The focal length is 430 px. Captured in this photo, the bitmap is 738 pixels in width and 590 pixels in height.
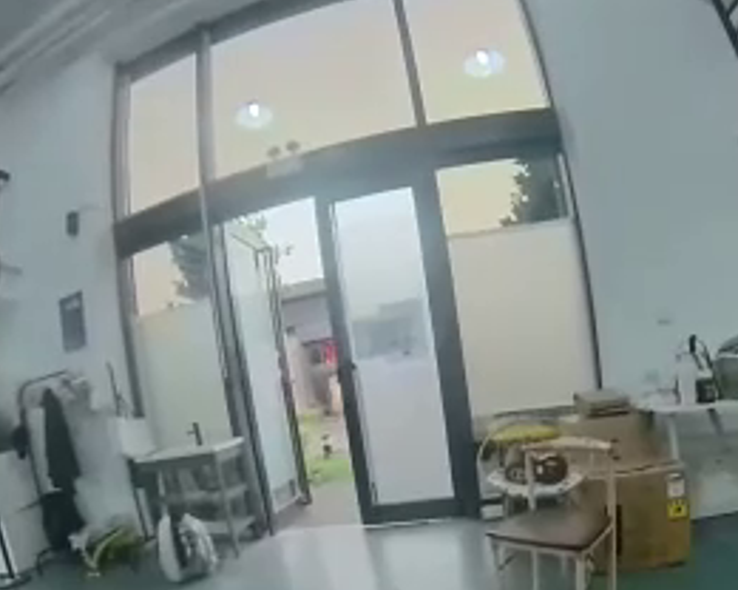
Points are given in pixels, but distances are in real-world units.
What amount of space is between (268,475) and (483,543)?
1.946m

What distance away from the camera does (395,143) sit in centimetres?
351.9

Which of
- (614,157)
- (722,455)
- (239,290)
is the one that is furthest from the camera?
(239,290)

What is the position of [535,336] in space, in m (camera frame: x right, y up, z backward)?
(1.235, -0.265, -3.103)

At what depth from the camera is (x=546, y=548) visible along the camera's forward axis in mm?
1257

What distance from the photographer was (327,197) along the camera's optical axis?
11.934 ft

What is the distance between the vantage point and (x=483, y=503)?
116.37 inches

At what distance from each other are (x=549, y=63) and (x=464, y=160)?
3.315 ft

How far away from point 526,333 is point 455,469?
3.861 ft

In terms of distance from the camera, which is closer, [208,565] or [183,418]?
[208,565]

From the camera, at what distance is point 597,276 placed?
2826mm

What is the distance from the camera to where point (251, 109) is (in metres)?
3.999

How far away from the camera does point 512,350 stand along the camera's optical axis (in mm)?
3123

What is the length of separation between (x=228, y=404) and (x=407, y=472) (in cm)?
158.5

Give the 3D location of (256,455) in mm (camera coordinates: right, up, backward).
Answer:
(-961, -1292, -3368)

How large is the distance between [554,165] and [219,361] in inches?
122.15

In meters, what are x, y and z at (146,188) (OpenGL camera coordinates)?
(-2.119, 1.110, -4.125)

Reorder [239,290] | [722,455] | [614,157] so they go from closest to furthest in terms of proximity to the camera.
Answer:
[722,455]
[614,157]
[239,290]

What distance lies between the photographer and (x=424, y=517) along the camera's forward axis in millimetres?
3033

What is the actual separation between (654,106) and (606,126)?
0.438m

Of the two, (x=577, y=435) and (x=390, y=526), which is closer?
(x=577, y=435)

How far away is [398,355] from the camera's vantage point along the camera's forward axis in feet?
10.851

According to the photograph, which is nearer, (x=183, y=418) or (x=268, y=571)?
(x=268, y=571)
